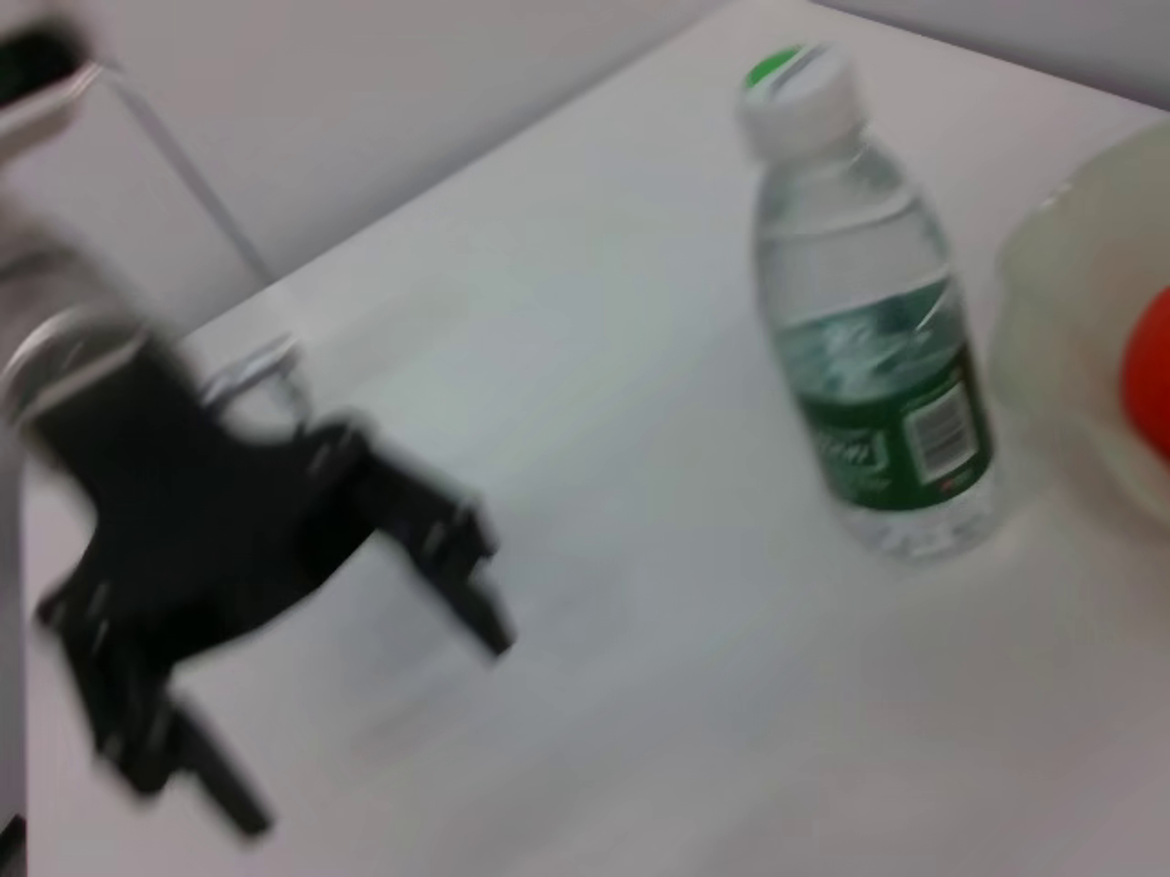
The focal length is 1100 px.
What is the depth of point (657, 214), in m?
0.625
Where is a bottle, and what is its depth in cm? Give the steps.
Position in the image: (854, 274)
Endpoints: (768, 334), (953, 275)
Span in pixels = √((953 - 768)² + (334 - 275)²) = 194 px
True span ≈ 5.6 cm
Distance = focal length × true span / span in pixels = 1100 × 5.6 / 194 = 31.8 cm
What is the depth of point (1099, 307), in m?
0.400
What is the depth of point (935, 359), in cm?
33.0
